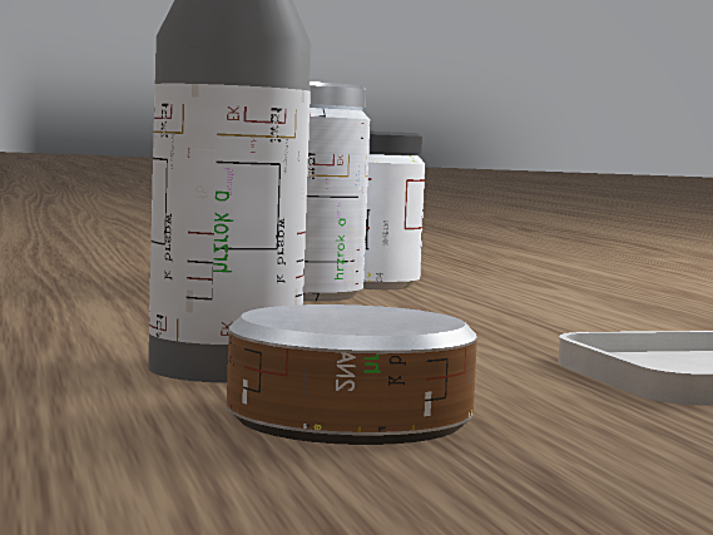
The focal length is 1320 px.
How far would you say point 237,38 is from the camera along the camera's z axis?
50.3 cm

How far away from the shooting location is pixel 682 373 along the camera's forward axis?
1.651ft

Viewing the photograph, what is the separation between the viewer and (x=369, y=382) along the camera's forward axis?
0.41 metres

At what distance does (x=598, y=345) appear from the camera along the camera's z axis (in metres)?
0.61

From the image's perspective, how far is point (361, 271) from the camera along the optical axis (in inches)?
31.56

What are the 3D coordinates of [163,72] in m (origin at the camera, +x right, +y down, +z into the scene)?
(-0.075, -0.076, 0.517)

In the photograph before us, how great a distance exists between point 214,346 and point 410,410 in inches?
4.77

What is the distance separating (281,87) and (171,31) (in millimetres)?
48

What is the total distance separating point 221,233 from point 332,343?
113mm

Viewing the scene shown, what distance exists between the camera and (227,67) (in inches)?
19.84

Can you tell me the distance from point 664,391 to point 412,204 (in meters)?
0.37

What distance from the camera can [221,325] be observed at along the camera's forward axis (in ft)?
1.68

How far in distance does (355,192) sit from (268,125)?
10.91 inches

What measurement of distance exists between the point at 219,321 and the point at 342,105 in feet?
0.95

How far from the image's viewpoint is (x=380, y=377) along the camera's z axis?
1.356ft

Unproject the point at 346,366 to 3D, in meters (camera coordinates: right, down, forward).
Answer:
(-0.003, 0.031, 0.412)

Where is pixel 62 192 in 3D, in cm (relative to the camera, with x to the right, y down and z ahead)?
(-44.4, -11.4, 200.6)

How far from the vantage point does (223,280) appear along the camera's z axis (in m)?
0.51
